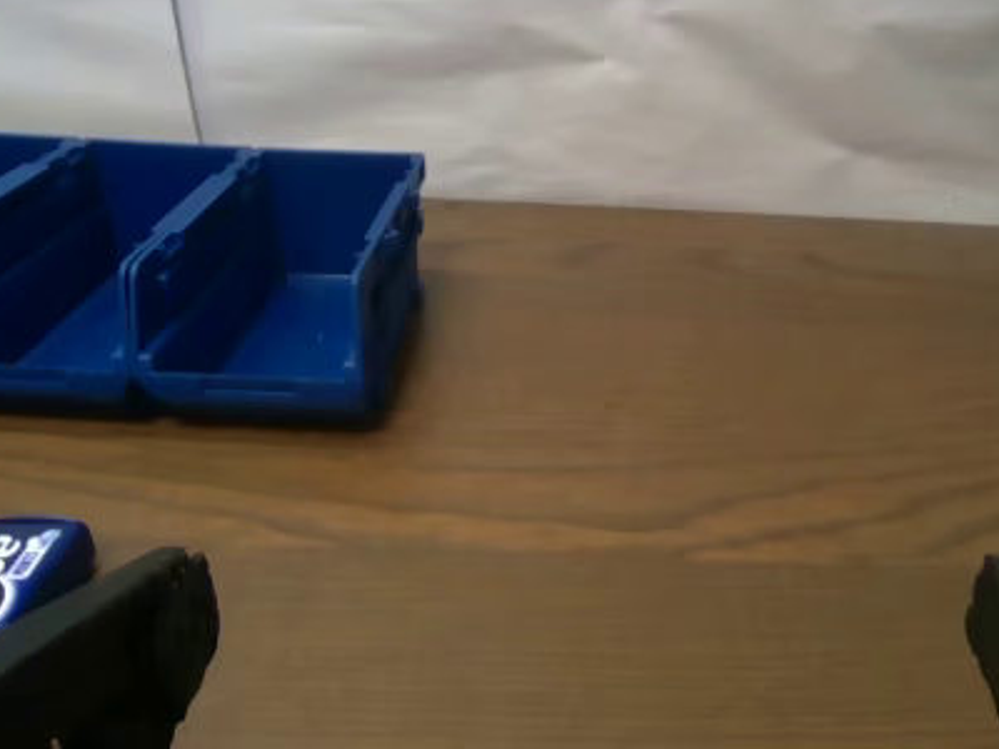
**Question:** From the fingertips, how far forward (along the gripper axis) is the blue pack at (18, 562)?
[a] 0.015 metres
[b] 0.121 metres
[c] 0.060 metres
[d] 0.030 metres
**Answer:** [b]

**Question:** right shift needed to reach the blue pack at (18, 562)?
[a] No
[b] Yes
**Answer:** [a]

